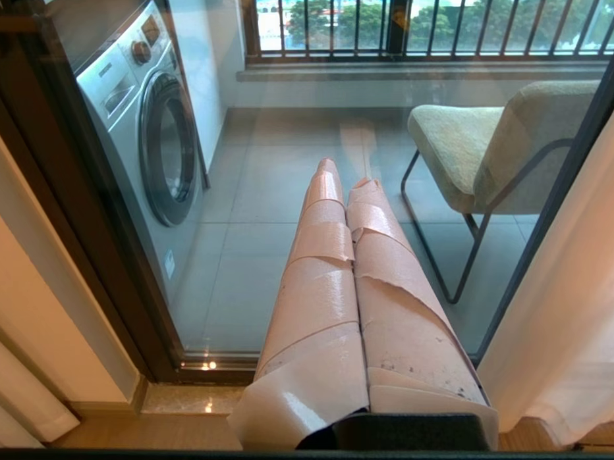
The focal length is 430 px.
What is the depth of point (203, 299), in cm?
115.4
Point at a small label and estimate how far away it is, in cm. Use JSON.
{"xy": [170, 258], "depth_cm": 104.5}
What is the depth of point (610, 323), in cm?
80.4
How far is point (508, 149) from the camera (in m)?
0.76
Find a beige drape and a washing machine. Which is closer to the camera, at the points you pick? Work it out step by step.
Beige drape: at (610, 347), depth ≈ 85.7 cm
Washing machine: at (132, 87), depth ≈ 72.8 cm
Compare the depths: 72.8 < 85.7
Closer: washing machine
